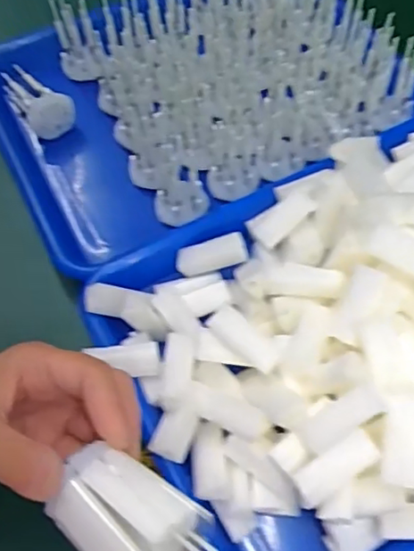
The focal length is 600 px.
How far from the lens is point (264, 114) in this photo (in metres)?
0.477

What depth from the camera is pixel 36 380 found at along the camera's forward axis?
0.303 metres

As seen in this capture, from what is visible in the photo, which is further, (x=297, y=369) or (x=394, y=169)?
(x=394, y=169)

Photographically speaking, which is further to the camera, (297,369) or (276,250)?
(276,250)

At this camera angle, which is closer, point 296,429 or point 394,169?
point 296,429

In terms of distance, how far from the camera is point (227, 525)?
1.125 feet

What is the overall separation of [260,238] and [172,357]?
0.106 meters

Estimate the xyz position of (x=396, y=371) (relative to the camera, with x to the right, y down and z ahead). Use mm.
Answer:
(103, 52, 322)

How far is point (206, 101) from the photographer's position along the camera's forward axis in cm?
49.0

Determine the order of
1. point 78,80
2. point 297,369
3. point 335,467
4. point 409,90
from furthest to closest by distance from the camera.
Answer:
point 78,80
point 409,90
point 297,369
point 335,467

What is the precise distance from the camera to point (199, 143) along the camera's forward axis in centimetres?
46.9

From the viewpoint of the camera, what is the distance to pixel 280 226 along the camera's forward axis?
415 millimetres

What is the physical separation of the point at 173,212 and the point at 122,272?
2.43 inches

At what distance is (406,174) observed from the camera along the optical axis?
0.395 metres

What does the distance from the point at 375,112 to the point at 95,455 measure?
35.6 cm

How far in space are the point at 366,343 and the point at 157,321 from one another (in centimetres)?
13.8

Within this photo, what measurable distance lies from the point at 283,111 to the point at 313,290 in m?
0.180

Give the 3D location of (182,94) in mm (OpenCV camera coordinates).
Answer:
(-20, -147, 480)

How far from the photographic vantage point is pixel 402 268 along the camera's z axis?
338 mm

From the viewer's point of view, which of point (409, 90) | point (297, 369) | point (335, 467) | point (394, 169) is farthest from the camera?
point (409, 90)

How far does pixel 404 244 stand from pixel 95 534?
0.216m

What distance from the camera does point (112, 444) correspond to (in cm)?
27.4

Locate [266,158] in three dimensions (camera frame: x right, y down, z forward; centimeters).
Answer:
(4.7, -9.3, 46.7)
